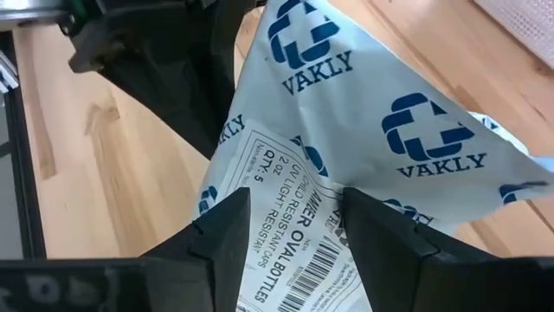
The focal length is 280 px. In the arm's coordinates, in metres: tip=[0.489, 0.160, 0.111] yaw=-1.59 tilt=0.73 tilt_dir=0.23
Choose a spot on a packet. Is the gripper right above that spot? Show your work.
Packet: pixel (294, 216)
Spot straight below the gripper: (304, 206)
Offset right in the picture ≈ -0.004 m
Offset up in the picture ≈ -0.004 m
Picture right, in the arm's axes = (cos(yaw), sin(yaw)) = (cos(-1.59), sin(-1.59)) = (-0.019, -1.000)
Picture up, in the arm's axes = (-sin(yaw), cos(yaw)) = (1.000, -0.019)
Move = offset right × picture right + offset up × picture up = -0.004 × (-0.019, -1.000) + (-0.004) × (1.000, -0.019) = (-0.004, 0.004) m
Target = tip + move = (0.489, 0.160) + (-0.004, 0.004) = (0.485, 0.164) m
Distance to move = √((-0.004)² + 0.004²) = 0.006 m
Lined up (within 0.02 m)? 0.006 < 0.02, so yes
